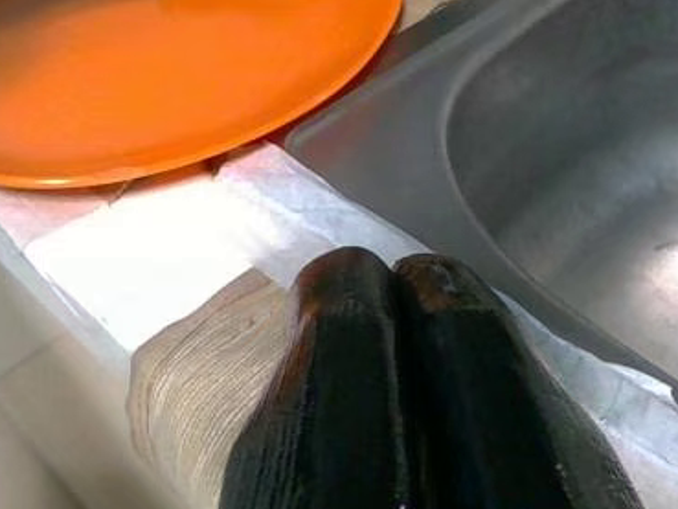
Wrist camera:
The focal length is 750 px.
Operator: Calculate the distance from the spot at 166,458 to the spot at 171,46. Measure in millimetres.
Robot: 189 millimetres
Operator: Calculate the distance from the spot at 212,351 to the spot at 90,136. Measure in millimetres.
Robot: 108 millimetres
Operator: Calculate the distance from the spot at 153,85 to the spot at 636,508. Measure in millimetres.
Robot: 268 millimetres
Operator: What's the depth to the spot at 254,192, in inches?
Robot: 10.2 inches
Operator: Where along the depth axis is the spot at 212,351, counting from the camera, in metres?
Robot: 0.212 metres
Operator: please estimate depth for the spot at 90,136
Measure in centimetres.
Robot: 27.0 centimetres
